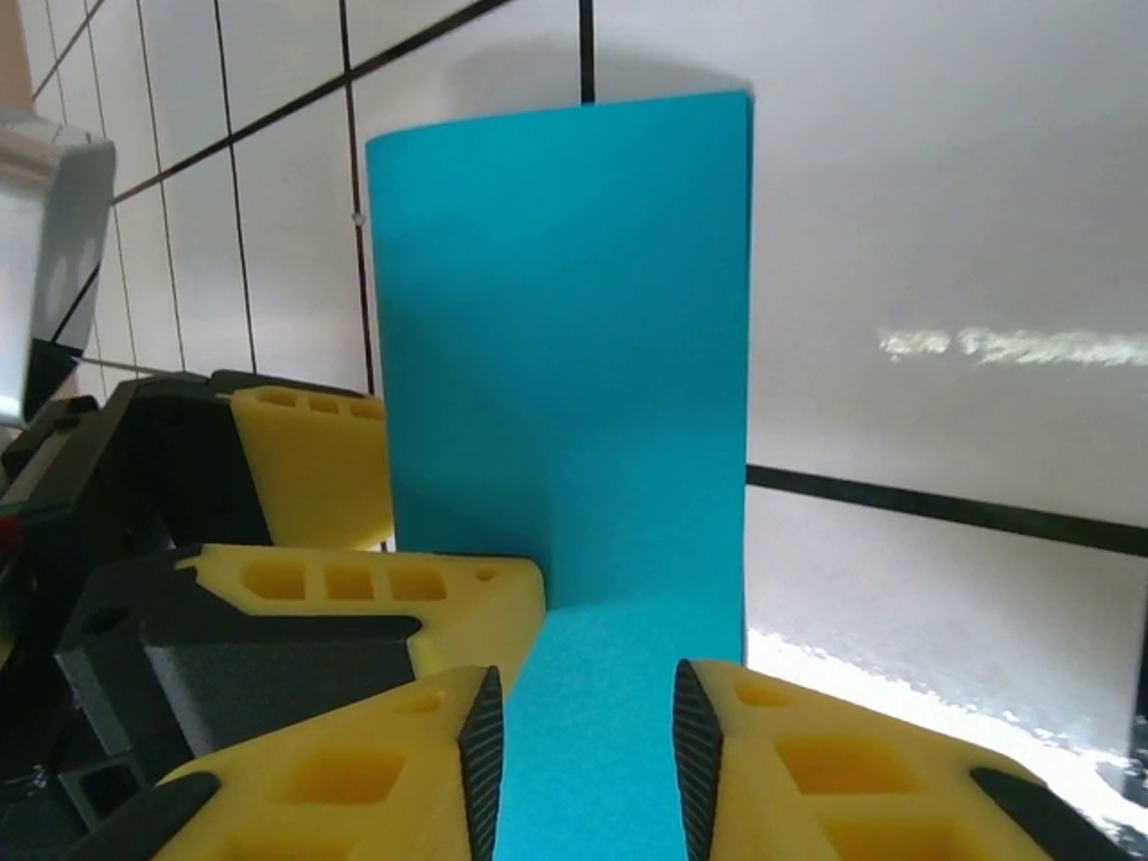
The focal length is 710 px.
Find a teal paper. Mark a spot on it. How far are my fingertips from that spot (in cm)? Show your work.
Where the fingertips would meet: pixel (589, 699), depth ~ 9.3 cm
Teal paper: pixel (564, 250), depth ~ 13.5 cm
Ahead = object depth - fingertip depth = 13.5 - 9.3 = 4.2 cm
Right of the fingertips ~ -0.4 cm
Down from the fingertips ~ -7.0 cm
Straight-line distance = sqrt(ahead**2 + right**2 + down**2) = sqrt(4.2**2 + (-0.4)**2 + (-7.0)**2) = 8.2 cm
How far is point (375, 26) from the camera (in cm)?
19.5
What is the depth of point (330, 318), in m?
0.24
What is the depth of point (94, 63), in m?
0.41
